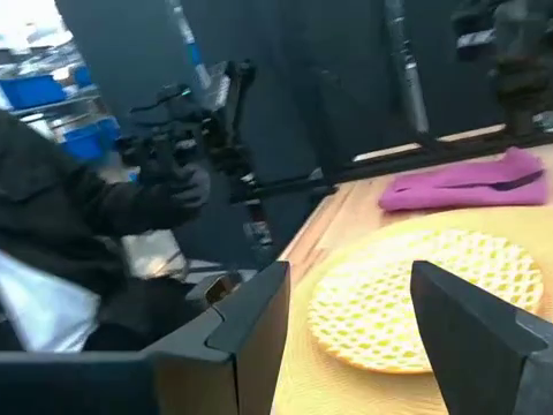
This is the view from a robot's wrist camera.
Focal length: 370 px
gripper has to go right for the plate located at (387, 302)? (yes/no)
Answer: Yes
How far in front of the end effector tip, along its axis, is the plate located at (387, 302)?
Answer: About 0.218 meters
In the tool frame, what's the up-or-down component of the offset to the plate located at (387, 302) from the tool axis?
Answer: 0.160 meters down
